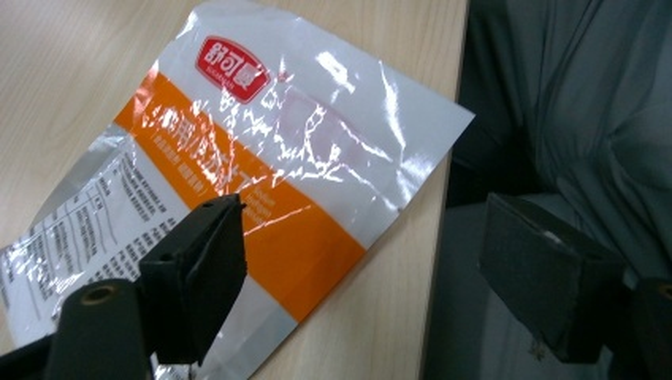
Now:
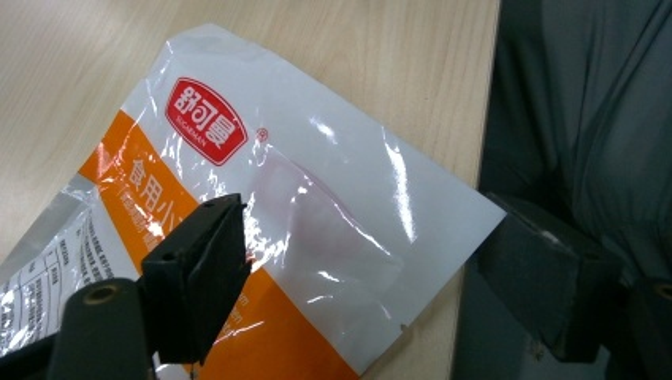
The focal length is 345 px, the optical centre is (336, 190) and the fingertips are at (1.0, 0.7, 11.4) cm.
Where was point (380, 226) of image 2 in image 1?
[381, 138]
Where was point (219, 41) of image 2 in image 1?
[240, 7]
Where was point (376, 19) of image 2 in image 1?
out of view
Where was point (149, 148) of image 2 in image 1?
[181, 95]
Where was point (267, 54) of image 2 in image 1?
[284, 14]
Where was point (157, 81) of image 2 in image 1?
[186, 41]
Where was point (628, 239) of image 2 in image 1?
[576, 175]
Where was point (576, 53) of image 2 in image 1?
[534, 26]
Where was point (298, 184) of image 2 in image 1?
[313, 112]
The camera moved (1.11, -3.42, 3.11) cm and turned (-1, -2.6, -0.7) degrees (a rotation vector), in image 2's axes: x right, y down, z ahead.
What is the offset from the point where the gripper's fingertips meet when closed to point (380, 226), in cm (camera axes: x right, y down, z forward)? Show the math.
In image 1: (381, 138)
Lens distortion: small
With the camera's turn undone = (381, 138) rotated by (1, 2.6, 0.7) degrees = (398, 132)
Parallax in y = 132 − 226 = -94 px
Pixels from centre = 132 − 190 = -58 px
Depth = (focal length × move down − pixels from centre × move ahead) / parallax = (345 × (-3.42) − (-58) × 3.11) / (-94) = (-1179.9 − (-180.38)) / (-94) = -999.52 / (-94) = 10.6 cm
Right of the camera = (x − centre x) × depth / focal length = (380 − 336) × 10.6 / 345 = 1.4 cm
Down from the camera = (y − centre y) × depth / focal length = (226 − 190) × 10.6 / 345 = 1.1 cm
From the fingertips = (right, down, depth) − fingertips = (1.4, 1.1, 10.6) − (1.0, 0.7, 11.4) = (0.4, 0.4, -0.8) cm
Between the fingers? yes
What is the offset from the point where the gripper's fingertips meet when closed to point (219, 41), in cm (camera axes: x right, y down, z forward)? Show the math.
In image 1: (240, 7)
Lens distortion: small
With the camera's turn undone = (240, 7) rotated by (1, 2.6, 0.7) degrees = (258, 0)
Parallax in y = 0 − 41 = -41 px
Pixels from centre = 0 − 190 = -190 px
Depth = (focal length × move down − pixels from centre × move ahead) / parallax = (345 × (-3.42) − (-190) × 3.11) / (-41) = (-1179.9 − (-590.9)) / (-41) = -589 / (-41) = 14.4 cm
Right of the camera = (x − centre x) × depth / focal length = (219 − 336) × 14.4 / 345 = -4.9 cm
Down from the camera = (y − centre y) × depth / focal length = (41 − 190) × 14.4 / 345 = -6.2 cm
From the fingertips = (right, down, depth) − fingertips = (-4.9, -6.2, 14.4) − (1.0, 0.7, 11.4) = (-5.9, -6.9, 3.0) cm
Between the fingers? no
